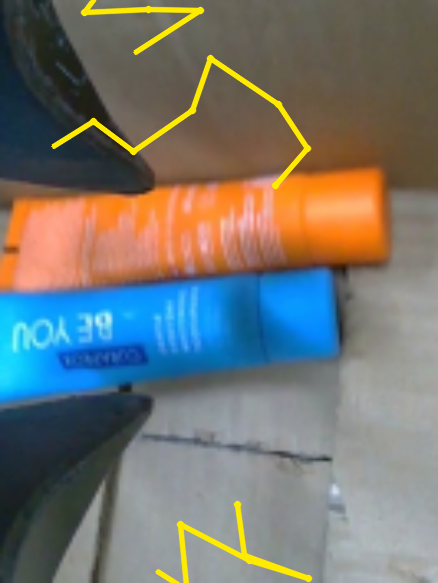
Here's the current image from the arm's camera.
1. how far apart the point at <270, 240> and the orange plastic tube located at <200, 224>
26 mm
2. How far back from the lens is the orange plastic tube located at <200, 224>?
197 mm
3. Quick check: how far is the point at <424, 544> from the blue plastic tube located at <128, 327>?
119 mm
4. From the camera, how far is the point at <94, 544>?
205 mm
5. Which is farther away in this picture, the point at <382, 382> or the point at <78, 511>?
The point at <382, 382>
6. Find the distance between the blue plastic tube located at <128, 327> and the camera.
197 mm
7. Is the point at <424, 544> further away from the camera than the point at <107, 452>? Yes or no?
Yes
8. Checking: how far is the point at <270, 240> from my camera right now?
189 mm
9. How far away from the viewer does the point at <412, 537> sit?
176 mm
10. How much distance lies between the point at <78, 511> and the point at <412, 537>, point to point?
126 mm
